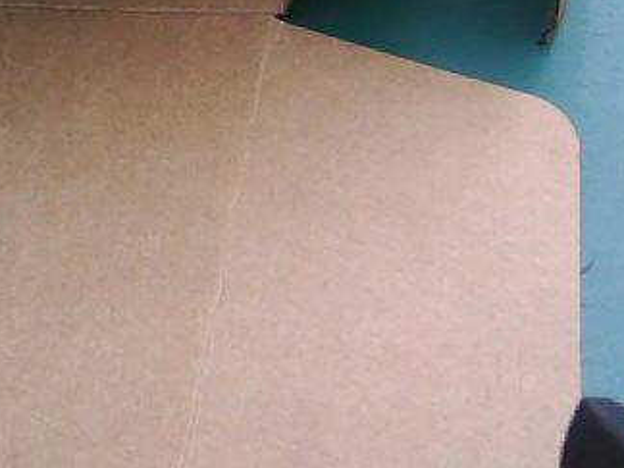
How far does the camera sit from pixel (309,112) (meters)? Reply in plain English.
The estimated depth of pixel (309,112) from the camera is 0.298 meters.
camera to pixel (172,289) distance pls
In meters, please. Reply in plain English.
Pixel (172,289) sits 0.272 meters from the camera.
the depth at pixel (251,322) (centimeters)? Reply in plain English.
In this image, the depth of pixel (251,322) is roughly 26.6 centimeters.
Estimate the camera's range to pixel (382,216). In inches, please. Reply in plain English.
Seen from the camera, pixel (382,216) lies at a depth of 11.0 inches.
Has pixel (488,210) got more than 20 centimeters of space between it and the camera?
Yes
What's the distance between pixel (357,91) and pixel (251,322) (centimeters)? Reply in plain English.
The segment joining pixel (357,91) and pixel (251,322) has a length of 8.4 centimeters.
